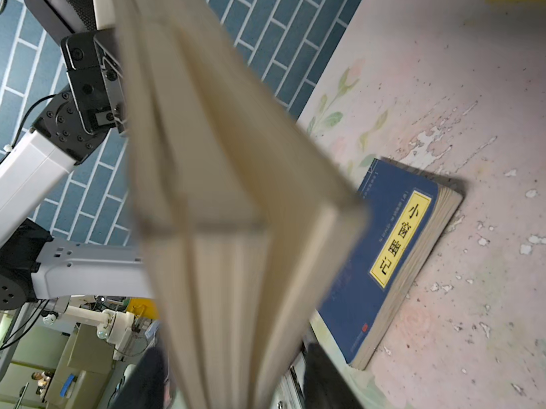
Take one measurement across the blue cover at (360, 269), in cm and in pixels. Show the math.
Actual size ≈ 18.4 cm
Opposite edges: (330, 331), (410, 172)
Size in pixels = sqrt((410 - 330)^2 + (331 - 172)^2) = 178 px
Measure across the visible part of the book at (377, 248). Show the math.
Actual size ≈ 18.3 cm
Opposite edges: (330, 332), (420, 175)
Size in pixels = sqrt((420 - 330)^2 + (332 - 175)^2) = 181 px
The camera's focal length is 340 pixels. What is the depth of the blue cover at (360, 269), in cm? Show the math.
Depth = focal length * actual size / size in pixels = 340 * 18.4 / 178 = 35.1 cm
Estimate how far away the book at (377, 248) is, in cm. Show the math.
Depth = focal length * actual size / size in pixels = 340 * 18.3 / 181 = 34.4 cm
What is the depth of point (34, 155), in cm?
32.8
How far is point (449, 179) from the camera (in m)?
0.33
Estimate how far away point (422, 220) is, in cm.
31.1
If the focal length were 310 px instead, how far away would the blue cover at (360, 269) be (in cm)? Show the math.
Depth = focal length * actual size / size in pixels = 310 * 18.4 / 178 = 32.0 cm
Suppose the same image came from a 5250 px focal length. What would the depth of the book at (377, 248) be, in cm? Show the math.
Depth = focal length * actual size / size in pixels = 5250 * 18.3 / 181 = 530.8 cm
